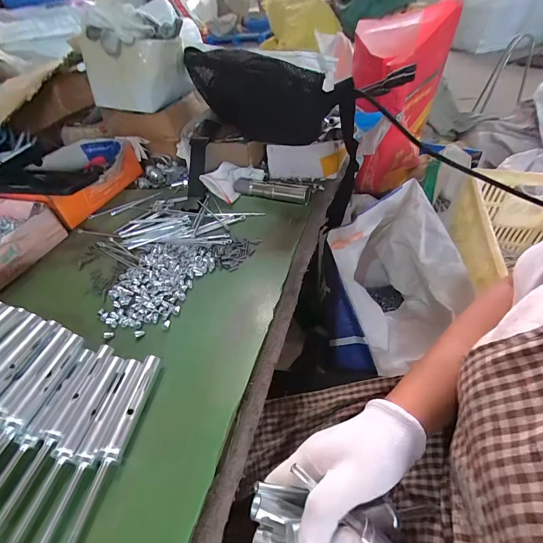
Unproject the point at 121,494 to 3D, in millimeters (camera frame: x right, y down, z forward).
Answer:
(-113, 168, 229)

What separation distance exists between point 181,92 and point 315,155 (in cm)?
26.2

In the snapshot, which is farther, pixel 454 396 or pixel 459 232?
pixel 459 232

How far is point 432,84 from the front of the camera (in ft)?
2.926

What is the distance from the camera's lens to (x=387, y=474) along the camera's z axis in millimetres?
209

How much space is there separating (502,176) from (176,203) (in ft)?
2.394

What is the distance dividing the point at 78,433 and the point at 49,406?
0.140ft

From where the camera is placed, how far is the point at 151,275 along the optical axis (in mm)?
387

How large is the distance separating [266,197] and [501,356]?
0.375 meters

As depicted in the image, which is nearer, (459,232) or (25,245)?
(25,245)

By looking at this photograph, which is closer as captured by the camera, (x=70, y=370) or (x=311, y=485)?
(x=311, y=485)

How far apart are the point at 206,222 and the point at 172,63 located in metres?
0.272

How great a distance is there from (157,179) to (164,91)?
145 mm

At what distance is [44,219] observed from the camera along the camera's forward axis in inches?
16.76

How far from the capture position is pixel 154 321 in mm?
339

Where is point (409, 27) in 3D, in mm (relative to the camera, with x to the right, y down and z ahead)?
(364, -644, 804)

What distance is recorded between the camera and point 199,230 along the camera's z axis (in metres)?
0.443

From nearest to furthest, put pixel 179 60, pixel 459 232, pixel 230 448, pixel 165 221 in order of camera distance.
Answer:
1. pixel 230 448
2. pixel 165 221
3. pixel 179 60
4. pixel 459 232

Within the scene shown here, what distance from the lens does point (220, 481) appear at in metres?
0.233

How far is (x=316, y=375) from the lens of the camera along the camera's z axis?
630 millimetres

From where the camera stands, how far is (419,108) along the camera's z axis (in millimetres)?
942

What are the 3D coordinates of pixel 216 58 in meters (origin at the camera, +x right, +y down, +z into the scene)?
(-0.084, -0.328, 0.468)

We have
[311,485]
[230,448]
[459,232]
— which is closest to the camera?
[311,485]
